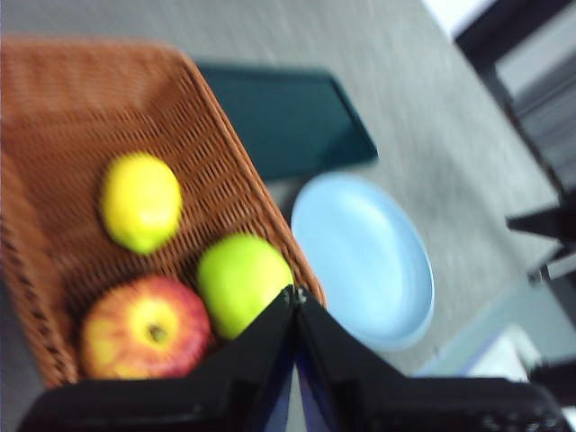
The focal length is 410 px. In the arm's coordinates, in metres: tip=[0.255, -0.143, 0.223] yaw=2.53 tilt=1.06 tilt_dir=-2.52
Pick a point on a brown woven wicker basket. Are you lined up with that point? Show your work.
Brown woven wicker basket: pixel (229, 193)
Going straight down, the gripper lands at: (141, 406)
Error right in the picture ≈ 0.031 m
Error up in the picture ≈ 0.171 m
Picture right, in the arm's axes = (cos(yaw), sin(yaw)) = (cos(2.53), sin(2.53)) = (-0.819, 0.574)
Picture up, in the arm's axes = (-sin(yaw), cos(yaw)) = (-0.574, -0.819)
Move = error right × picture right + error up × picture up = 0.031 × (-0.819, 0.574) + 0.171 × (-0.574, -0.819) = (-0.124, -0.122) m
Target = tip + move = (0.255, -0.143) + (-0.124, -0.122) = (0.131, -0.265) m
Distance to move = √((-0.124)² + (-0.122)²) = 0.174 m
Lined up (within 0.02 m)? 0.174 ≥ 0.02, so no
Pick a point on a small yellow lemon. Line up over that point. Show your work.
Small yellow lemon: pixel (140, 202)
Going straight down, the gripper lands at: (141, 406)
Error right in the picture ≈ -0.040 m
Error up in the picture ≈ 0.120 m
Picture right, in the arm's axes = (cos(yaw), sin(yaw)) = (cos(2.53), sin(2.53)) = (-0.819, 0.574)
Picture up, in the arm's axes = (-sin(yaw), cos(yaw)) = (-0.574, -0.819)
Move = error right × picture right + error up × picture up = -0.040 × (-0.819, 0.574) + 0.120 × (-0.574, -0.819) = (-0.036, -0.121) m
Target = tip + move = (0.255, -0.143) + (-0.036, -0.121) = (0.219, -0.264) m
Distance to move = √((-0.036)² + (-0.121)²) = 0.126 m
Lined up already (within 0.02 m)? 0.126 ≥ 0.02, so no
